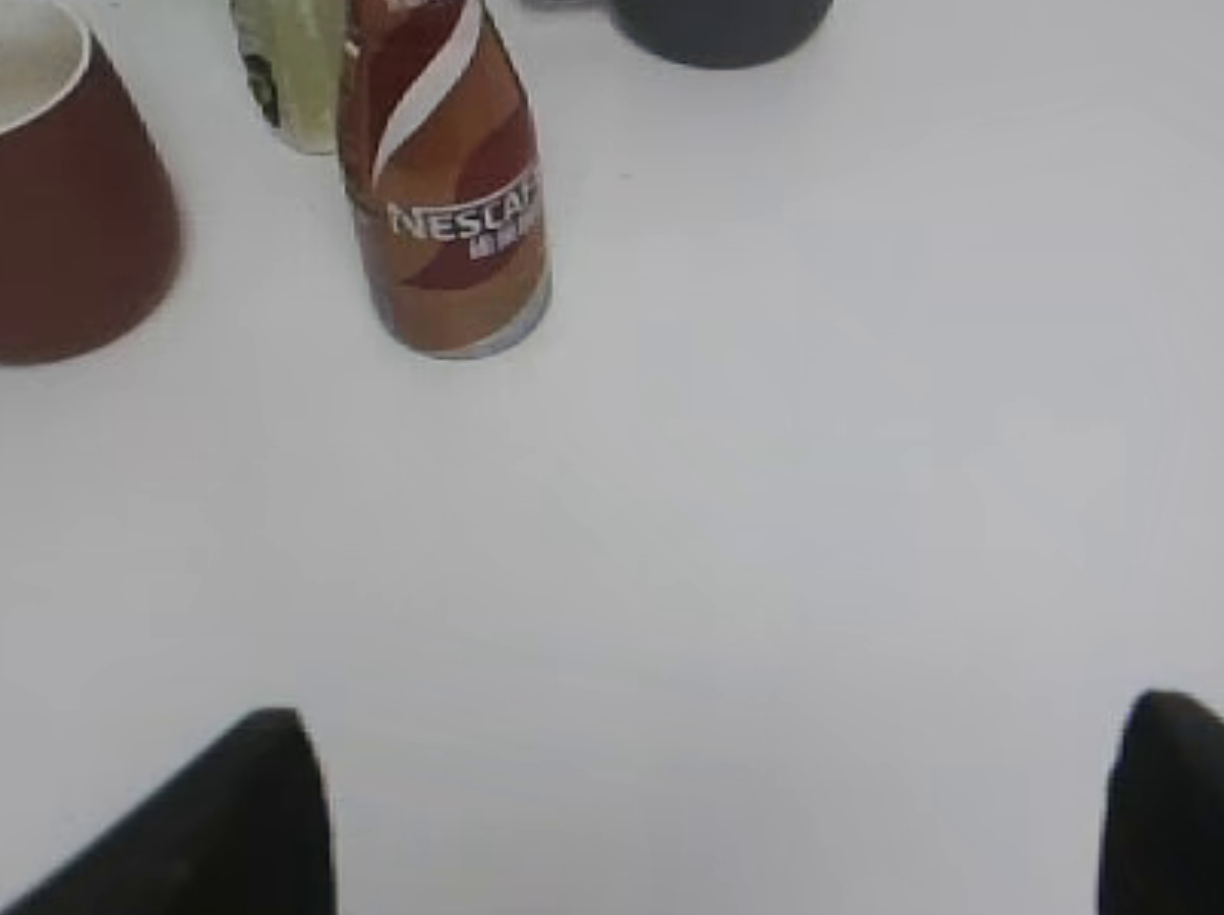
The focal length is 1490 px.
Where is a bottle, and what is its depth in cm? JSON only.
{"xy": [441, 150], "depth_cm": 39.9}
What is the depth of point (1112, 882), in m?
0.119
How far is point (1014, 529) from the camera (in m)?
0.422
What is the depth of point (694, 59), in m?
0.544
